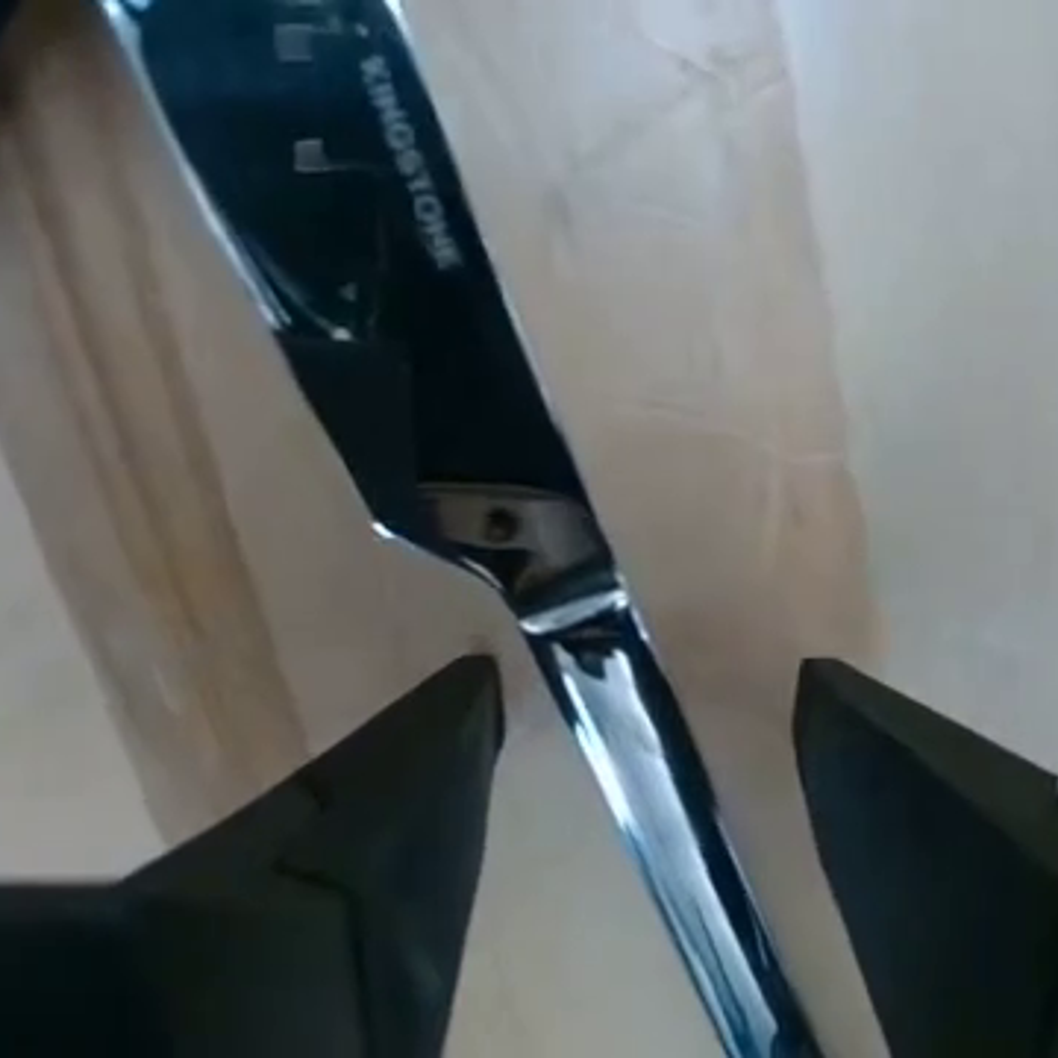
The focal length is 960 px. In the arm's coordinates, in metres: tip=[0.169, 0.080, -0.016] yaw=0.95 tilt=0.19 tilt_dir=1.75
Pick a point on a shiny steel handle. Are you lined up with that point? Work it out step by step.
Shiny steel handle: at (592, 648)
Spot straight below the gripper: (648, 696)
Gap right in the image: about -0.007 m
Gap up in the image: about 0.007 m
Image right, in the arm's axes = (cos(yaw), sin(yaw)) = (cos(0.95), sin(0.95)) = (0.582, 0.813)
Image up, in the arm's axes = (-sin(yaw), cos(yaw)) = (-0.813, 0.582)
Move = gap right * image right + gap up * image up = -0.007 * (0.582, 0.813) + 0.007 * (-0.813, 0.582) = (-0.010, -0.002) m
New position = tip + move = (0.169, 0.080) + (-0.010, -0.002) = (0.159, 0.078) m
Length of the move = sqrt((-0.010)^2 + (-0.002)^2) = 0.010 m
Lined up (within 0.02 m)? 0.010 < 0.02, so yes
